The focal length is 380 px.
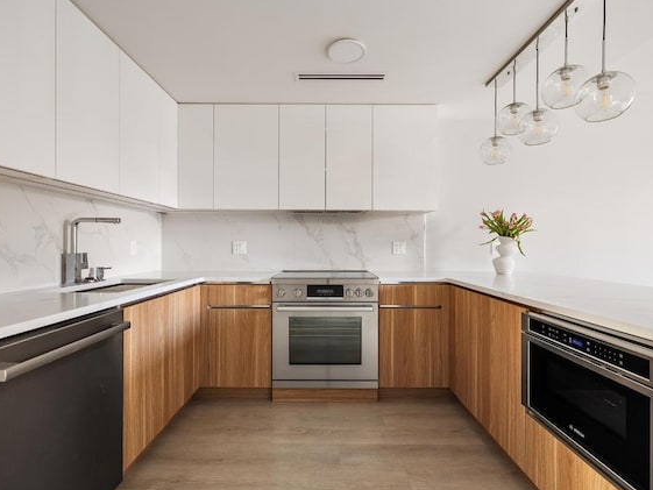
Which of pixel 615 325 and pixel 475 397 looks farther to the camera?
pixel 475 397

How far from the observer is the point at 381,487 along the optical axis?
1710 millimetres

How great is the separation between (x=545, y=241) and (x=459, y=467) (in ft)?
6.95

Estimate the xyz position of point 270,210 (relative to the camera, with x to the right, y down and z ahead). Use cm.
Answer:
(-43, -27, 295)

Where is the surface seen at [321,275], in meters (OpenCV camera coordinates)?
(-0.04, 0.23, 2.84)

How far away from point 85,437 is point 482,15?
7.98ft

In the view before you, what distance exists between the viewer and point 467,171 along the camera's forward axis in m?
3.28

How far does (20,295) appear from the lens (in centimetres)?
164

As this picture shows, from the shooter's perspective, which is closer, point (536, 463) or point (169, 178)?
point (536, 463)

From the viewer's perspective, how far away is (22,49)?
4.54ft

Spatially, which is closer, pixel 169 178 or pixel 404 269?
pixel 169 178

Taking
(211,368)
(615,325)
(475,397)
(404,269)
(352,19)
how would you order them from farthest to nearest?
1. (404,269)
2. (211,368)
3. (475,397)
4. (352,19)
5. (615,325)

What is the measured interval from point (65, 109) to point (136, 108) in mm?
690

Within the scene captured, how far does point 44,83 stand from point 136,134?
78cm

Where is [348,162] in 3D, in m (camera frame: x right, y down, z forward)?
(0.17, -0.64, 2.93)

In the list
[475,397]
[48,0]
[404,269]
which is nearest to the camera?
[48,0]

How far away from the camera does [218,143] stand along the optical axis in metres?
2.92

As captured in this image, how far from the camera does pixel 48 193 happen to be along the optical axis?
1940mm

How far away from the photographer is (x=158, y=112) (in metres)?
2.59

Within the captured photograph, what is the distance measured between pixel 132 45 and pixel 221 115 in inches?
35.6

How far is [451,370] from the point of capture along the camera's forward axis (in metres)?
2.63

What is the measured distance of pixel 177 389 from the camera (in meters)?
2.20

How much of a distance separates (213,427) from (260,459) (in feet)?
1.57
